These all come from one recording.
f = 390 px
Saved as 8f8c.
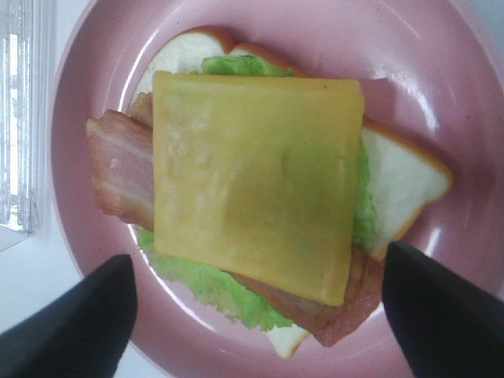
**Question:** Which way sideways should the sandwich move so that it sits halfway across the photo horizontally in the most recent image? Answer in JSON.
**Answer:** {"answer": "left"}

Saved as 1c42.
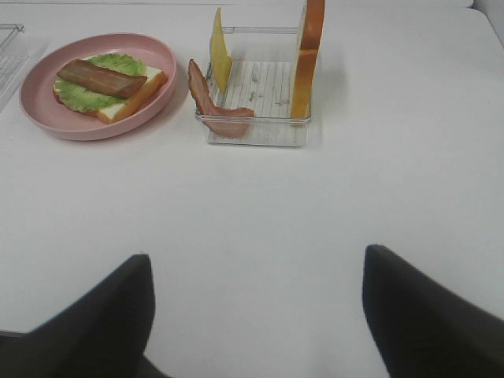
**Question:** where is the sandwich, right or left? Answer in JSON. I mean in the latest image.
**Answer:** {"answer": "left"}

